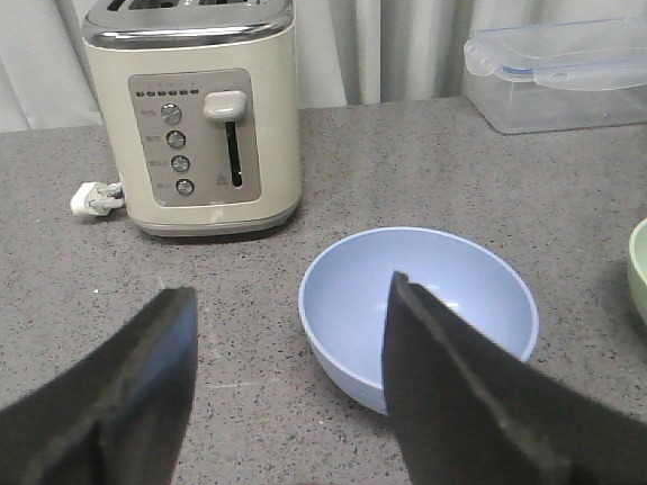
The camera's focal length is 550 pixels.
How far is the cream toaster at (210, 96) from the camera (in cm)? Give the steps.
True size: about 14.2 cm
Endpoints: (100, 105), (296, 90)
Size in pixels = sqrt((296 - 100)^2 + (105 - 90)^2) = 197 px
Depth = focal length * true size / size in pixels = 550 * 14.2 / 197 = 39.6 cm
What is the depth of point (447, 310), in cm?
10.2
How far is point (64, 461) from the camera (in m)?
0.06
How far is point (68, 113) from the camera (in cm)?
65.9
